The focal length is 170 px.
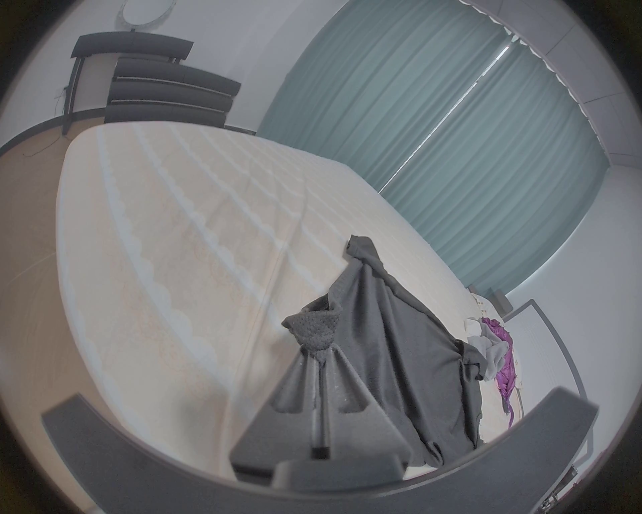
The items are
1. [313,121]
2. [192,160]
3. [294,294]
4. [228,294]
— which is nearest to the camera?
[228,294]

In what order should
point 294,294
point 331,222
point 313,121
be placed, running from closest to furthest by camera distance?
point 294,294 → point 331,222 → point 313,121

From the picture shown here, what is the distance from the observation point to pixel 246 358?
0.12m

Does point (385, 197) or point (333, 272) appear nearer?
point (333, 272)

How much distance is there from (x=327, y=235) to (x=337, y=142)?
156.9 cm

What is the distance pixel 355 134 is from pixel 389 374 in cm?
176.0

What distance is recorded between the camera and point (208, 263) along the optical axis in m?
0.15

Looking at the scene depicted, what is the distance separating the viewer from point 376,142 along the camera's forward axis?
4.375 ft

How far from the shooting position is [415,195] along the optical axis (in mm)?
1370

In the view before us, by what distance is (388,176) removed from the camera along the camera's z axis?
1405 mm

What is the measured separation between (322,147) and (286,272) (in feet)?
5.73

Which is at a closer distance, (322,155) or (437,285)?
(437,285)

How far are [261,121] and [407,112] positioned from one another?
161.9cm

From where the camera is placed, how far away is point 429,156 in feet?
3.90

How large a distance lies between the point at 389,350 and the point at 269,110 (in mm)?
2417

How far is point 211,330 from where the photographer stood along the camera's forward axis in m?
0.12

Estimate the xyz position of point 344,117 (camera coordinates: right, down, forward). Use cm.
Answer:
(22.3, -130.9, 134.5)

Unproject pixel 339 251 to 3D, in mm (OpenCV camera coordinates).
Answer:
(35, -11, 311)

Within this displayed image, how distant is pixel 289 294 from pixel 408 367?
188 millimetres

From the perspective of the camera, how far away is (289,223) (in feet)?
0.90

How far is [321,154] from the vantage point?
158.5 cm

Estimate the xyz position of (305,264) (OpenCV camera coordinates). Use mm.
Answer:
(-20, 10, 235)

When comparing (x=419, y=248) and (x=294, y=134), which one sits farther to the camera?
(x=294, y=134)
